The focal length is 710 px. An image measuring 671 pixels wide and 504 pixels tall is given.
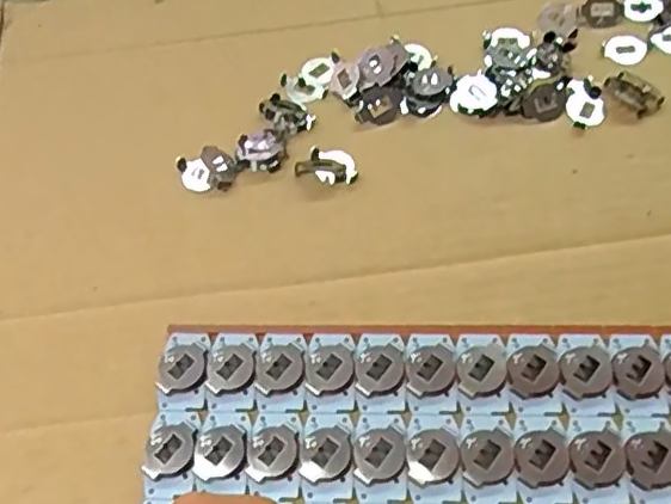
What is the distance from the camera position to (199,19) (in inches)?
13.99

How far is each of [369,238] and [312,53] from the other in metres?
0.103

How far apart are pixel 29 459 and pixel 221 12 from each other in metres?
0.224

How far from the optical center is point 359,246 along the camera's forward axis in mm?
290

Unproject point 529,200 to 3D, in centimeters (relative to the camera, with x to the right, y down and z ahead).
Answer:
(8.0, -2.1, 29.5)

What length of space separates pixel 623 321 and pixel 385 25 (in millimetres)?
182

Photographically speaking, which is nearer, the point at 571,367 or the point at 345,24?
the point at 571,367

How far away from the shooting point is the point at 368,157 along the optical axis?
310 millimetres

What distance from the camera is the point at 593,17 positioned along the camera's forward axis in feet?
1.113

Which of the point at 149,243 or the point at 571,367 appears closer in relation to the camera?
the point at 571,367

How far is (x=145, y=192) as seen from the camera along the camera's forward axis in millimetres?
306

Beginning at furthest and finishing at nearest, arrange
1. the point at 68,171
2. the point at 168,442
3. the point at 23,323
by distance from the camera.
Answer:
the point at 68,171 → the point at 23,323 → the point at 168,442

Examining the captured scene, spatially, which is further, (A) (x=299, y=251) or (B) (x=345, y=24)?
(B) (x=345, y=24)

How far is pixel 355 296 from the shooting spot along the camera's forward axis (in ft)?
0.914

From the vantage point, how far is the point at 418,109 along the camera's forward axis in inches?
12.68

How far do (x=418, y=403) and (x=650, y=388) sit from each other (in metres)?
0.080

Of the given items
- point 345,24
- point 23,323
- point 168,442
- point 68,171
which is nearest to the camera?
point 168,442

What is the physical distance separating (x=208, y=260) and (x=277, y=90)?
0.091 m

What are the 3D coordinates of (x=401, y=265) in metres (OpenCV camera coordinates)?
(0.026, 0.005, 0.285)

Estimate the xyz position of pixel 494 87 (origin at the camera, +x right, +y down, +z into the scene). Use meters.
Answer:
(0.072, -0.074, 0.321)

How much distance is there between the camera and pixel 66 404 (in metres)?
0.261

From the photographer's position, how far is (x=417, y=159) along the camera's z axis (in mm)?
307
